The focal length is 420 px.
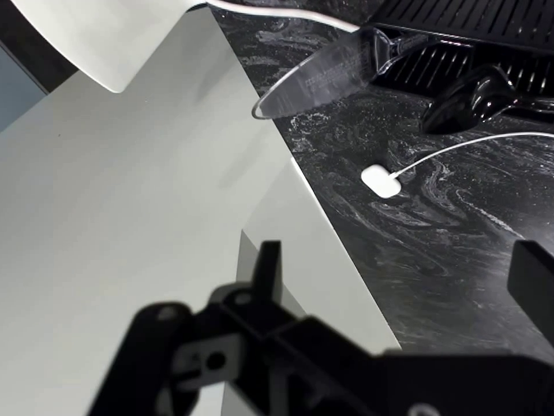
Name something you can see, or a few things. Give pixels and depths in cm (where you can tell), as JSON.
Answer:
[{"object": "clear utensil", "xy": [317, 80]}, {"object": "dark marbled counter", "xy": [432, 277], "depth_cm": 81.3}, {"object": "small white plug", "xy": [382, 181], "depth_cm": 63.8}]

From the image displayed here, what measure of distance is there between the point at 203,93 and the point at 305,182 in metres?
0.456

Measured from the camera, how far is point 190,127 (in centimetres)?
98.4

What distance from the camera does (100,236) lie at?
2.762ft

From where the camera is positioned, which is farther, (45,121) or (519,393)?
(45,121)

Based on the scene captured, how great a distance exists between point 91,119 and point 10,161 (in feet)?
0.916

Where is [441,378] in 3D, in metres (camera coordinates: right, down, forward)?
(0.034, 0.035, 0.084)

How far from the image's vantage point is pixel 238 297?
0.116 meters

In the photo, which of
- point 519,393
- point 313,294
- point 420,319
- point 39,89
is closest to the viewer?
point 519,393

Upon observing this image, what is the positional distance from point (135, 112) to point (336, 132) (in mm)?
739

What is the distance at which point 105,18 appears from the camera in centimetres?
85.7

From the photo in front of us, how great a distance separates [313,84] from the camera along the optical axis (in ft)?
1.136

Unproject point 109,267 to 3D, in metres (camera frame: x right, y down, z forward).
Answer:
(-0.286, 0.103, 0.759)

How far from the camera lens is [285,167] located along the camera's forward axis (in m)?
0.738

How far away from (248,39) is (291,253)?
14.71 inches

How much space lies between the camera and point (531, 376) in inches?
3.31

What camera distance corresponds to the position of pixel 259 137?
827mm

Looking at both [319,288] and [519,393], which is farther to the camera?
[319,288]
